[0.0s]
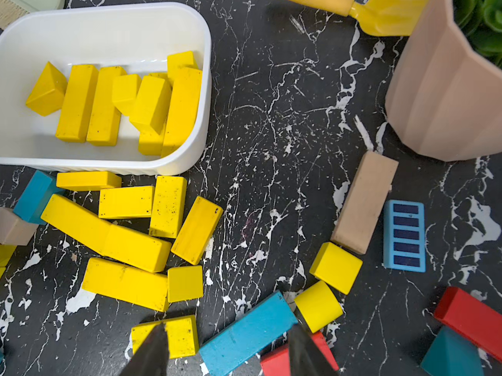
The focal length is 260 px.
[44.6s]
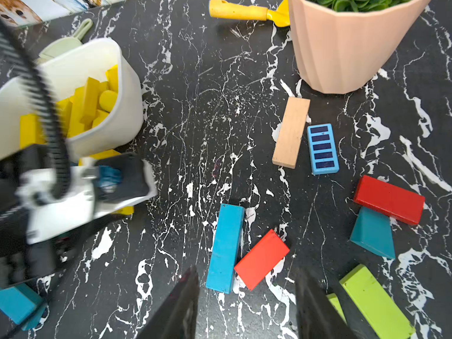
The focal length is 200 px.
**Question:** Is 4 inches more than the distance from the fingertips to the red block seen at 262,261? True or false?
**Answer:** False.

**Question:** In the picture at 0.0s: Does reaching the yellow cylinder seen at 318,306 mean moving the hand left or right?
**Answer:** Right, judging by the image.

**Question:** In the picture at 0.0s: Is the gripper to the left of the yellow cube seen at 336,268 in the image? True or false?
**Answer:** True.

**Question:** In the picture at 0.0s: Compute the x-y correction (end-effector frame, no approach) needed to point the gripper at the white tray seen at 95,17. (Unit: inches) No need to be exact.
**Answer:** 6 inches left and 5 inches up, then it's aligned.

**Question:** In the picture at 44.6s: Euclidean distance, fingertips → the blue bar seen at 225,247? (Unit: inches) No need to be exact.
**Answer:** I estimate 6 inches.

